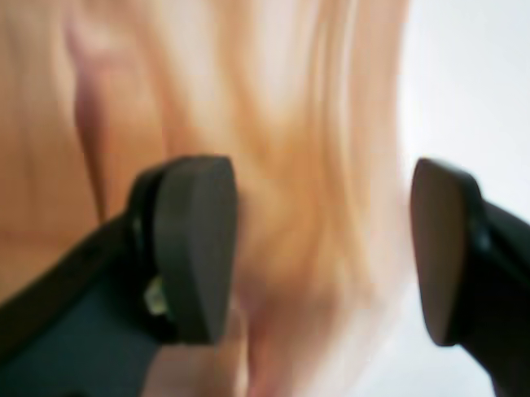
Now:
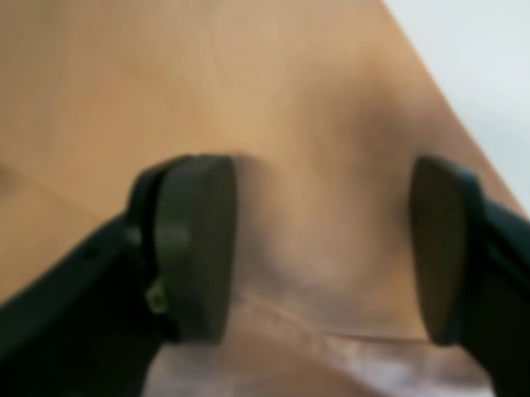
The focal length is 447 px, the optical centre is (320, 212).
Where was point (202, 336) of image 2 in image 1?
on the gripper
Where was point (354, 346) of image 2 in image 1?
out of view
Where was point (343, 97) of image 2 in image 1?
out of view
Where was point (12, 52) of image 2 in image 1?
out of view
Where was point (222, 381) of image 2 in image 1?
out of view
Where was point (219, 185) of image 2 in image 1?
on the gripper
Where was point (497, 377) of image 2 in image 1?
on the gripper
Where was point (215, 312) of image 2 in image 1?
on the gripper
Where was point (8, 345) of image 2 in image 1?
on the gripper
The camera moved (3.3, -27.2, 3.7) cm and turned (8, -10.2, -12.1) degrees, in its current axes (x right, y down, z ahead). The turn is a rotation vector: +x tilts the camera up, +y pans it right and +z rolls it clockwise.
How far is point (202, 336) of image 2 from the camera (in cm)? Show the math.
Same point in image 1: it moves with the camera, so can't triangulate
Estimated depth ≈ 9.1 cm
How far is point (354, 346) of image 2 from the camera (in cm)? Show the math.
Same point in image 1: out of view, so can't triangulate
Estimated depth ≈ 12.3 cm
